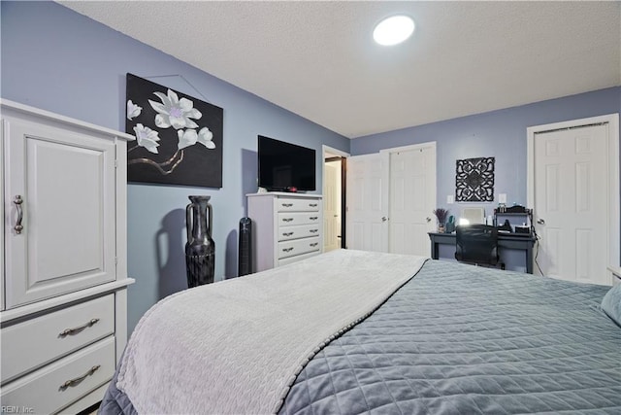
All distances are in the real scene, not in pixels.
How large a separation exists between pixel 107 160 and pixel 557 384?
2.07 meters

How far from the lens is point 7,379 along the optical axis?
42.1 inches

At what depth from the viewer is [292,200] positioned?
2842 millimetres

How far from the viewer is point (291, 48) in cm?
205

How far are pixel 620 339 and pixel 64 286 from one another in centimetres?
229

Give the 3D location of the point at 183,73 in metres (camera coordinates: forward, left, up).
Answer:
(2.29, 1.18, 1.25)

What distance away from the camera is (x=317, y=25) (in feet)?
5.87

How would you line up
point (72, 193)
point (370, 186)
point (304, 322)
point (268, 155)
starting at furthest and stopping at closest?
1. point (370, 186)
2. point (268, 155)
3. point (72, 193)
4. point (304, 322)

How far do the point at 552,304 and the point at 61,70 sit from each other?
307 cm

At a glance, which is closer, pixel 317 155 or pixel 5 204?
pixel 5 204

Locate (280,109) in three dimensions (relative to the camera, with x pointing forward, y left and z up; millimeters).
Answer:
(3340, 403, 1334)

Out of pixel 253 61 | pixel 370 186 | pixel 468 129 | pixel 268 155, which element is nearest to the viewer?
pixel 253 61

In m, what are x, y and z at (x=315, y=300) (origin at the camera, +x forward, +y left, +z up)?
(1.04, -0.02, -0.40)

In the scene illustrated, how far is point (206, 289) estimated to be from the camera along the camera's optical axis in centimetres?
116

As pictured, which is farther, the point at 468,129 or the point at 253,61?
the point at 468,129

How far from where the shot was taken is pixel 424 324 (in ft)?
2.81

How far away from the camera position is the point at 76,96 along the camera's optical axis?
1689 mm

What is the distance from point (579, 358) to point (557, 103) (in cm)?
372

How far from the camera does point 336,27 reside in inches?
71.4

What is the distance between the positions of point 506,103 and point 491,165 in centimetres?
81

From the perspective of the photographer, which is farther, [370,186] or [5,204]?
[370,186]

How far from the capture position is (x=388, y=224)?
4.32m

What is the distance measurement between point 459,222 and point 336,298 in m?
3.30
